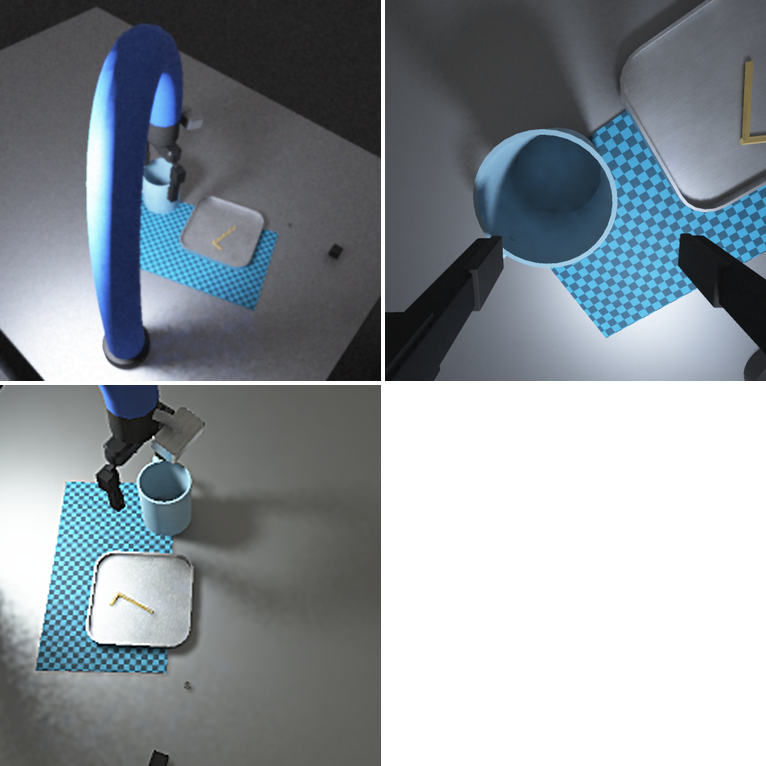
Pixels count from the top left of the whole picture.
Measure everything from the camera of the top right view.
<question>How far is the spot at x=649, y=182 from me, looking through this camera? Report lengths in cm. Number only.</question>
<answer>25.2</answer>
<question>How far away from the viewer does the tray @ x=702, y=101 sit? Report lengths in cm. Number only.</question>
<answer>23.0</answer>
<question>What's the camera's distance to the spot at x=674, y=3? Report lengths in cm. Number only.</question>
<answer>21.6</answer>
<question>Am I right that the hex key @ x=747, y=108 is closer to the camera than the spot at x=667, y=293, or not?</question>
<answer>Yes.</answer>
<question>If I drew a straight line from the mug @ x=545, y=196 to the tray @ x=702, y=101, how long would it be? Report lengths in cm. Number only.</question>
<answer>17.0</answer>
<question>What distance separates the mug @ x=545, y=196 from the camera? Report lengths in cm. Number only.</question>
<answer>25.4</answer>
<question>In this picture, how far from the camera is the spot at x=722, y=359? Report lengths in cm. Number only.</question>
<answer>30.8</answer>
<question>Based on this photo, what's the distance between the spot at x=649, y=182 and the hex key @ x=747, y=108? Report lengths in cm. Number only.</question>
<answer>10.6</answer>
